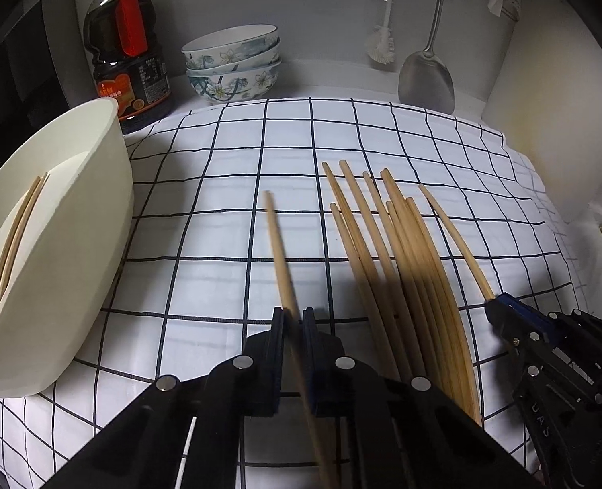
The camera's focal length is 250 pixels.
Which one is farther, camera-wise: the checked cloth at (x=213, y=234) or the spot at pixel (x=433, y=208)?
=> the spot at pixel (x=433, y=208)
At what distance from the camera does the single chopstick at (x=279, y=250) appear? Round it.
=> 0.15 m
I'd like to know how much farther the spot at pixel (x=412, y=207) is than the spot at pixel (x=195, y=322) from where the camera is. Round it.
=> 0.05 m
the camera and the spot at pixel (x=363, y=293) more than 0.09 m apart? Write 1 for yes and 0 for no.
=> 1
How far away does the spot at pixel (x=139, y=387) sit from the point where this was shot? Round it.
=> 0.10 m
